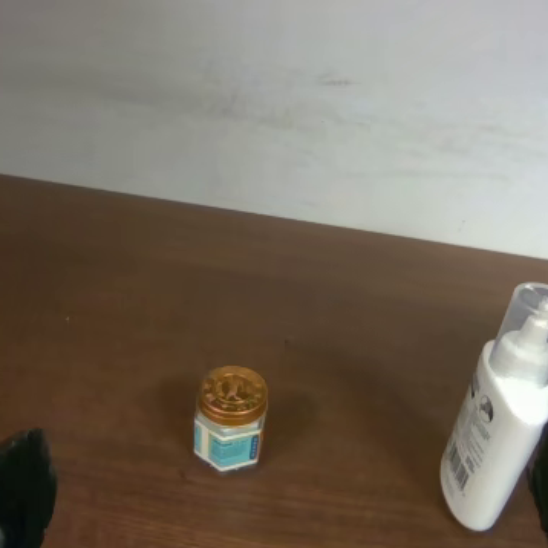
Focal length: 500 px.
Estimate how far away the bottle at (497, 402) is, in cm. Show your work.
Physical size ≈ 4.2 cm
Edges: (467, 391), (547, 421)
Size in pixels = √((547 - 467)² + (421 - 391)²) = 85 px
Depth = focal length · physical size / size in pixels = 500 · 4.2 / 85 = 24.7 cm
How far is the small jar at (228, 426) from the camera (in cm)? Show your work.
Physical size ≈ 6.0 cm
Edges: (223, 471), (237, 366)
Size in pixels = √((237 - 223)² + (471 - 366)²) = 106 px
Depth = focal length · physical size / size in pixels = 500 · 6.0 / 106 = 28.3 cm
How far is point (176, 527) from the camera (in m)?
0.259
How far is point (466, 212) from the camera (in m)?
0.612
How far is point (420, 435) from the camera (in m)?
0.338
